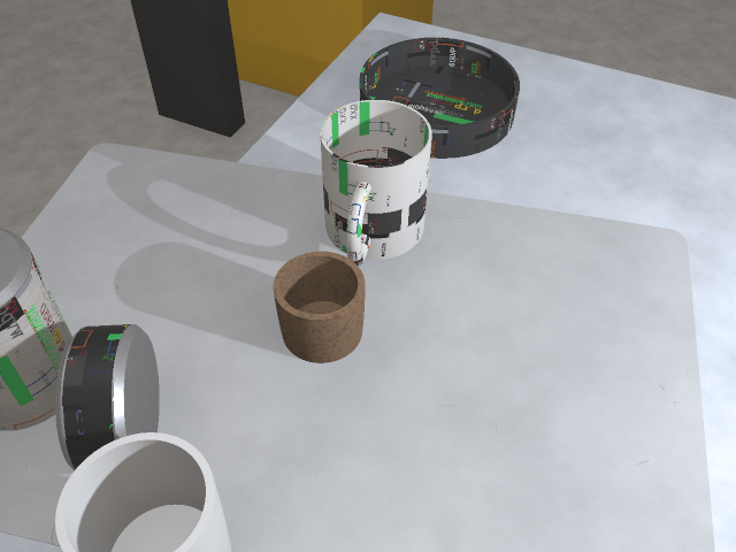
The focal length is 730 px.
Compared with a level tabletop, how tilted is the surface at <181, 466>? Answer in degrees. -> About 89°.
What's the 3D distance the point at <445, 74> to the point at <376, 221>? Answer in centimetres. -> About 25.9 cm.
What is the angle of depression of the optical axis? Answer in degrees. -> About 48°.
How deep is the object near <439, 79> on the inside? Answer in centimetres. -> About 2.9 cm.
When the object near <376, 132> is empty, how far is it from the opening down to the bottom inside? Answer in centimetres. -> About 8.6 cm.
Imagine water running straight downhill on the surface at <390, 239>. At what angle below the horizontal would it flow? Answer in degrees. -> About 90°.
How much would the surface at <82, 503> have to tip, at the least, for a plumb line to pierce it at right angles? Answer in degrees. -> About 89°.
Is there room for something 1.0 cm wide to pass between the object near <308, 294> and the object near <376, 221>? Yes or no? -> No.
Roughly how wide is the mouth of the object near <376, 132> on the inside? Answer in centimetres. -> About 7.4 cm.
